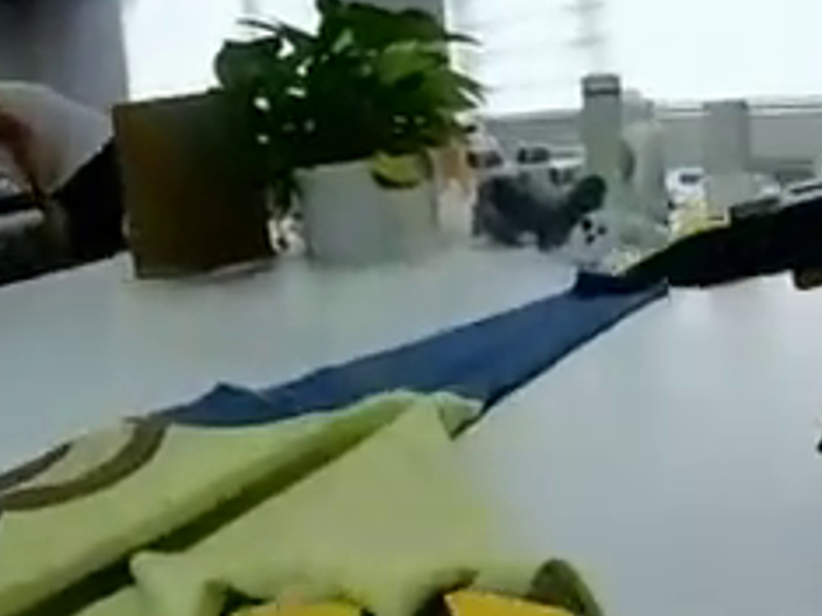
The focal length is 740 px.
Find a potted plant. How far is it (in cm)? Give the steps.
Position in the image: (344, 110)
Edges: (261, 169), (464, 75)
Span in the image = sqrt((464 - 261)**2 + (169 - 75)**2) = 224 px
Physical span ~ 30.3 cm
Depth = focal length * physical span / span in the image = 740 * 30.3 / 224 = 100.1 cm
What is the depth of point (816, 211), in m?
0.260
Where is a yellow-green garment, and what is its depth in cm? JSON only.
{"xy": [355, 502], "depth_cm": 29.4}
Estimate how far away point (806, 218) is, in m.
0.261
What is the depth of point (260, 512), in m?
0.312
